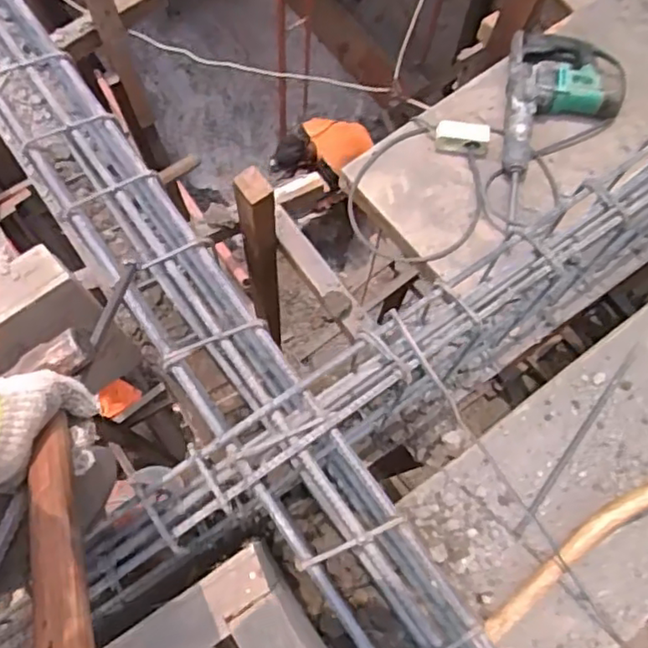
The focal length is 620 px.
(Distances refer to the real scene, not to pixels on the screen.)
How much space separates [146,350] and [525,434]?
2.425 feet

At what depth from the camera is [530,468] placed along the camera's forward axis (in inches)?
44.30

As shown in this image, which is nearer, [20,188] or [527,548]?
[527,548]

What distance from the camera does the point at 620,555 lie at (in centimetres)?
107.7

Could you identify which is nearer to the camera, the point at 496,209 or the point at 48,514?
the point at 48,514

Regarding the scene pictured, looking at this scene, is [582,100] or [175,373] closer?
[175,373]

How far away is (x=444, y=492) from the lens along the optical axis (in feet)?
3.642

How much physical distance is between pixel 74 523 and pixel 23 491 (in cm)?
8.6

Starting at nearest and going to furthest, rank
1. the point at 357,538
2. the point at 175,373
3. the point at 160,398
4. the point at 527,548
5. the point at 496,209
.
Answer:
the point at 357,538
the point at 175,373
the point at 527,548
the point at 496,209
the point at 160,398

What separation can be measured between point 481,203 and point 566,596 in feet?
2.427

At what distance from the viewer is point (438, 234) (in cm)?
124.5

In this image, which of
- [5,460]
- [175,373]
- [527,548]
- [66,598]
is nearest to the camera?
[66,598]

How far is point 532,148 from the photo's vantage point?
1302 millimetres

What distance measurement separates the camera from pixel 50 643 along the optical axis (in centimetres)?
41.6

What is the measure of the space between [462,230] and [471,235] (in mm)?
22

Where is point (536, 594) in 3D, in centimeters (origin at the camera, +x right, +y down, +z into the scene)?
(34.3, 43.6, 100.5)

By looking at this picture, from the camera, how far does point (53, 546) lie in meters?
0.467

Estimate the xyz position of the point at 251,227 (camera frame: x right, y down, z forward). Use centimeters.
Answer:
(-14.7, -19.7, 126.3)

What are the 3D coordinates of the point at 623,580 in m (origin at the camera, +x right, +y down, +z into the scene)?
(0.510, 0.437, 1.059)

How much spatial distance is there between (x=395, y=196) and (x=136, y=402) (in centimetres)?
143.8

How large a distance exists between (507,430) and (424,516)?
22.6 centimetres

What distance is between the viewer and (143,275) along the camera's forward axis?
1.221m

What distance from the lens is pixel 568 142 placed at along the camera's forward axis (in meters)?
1.307
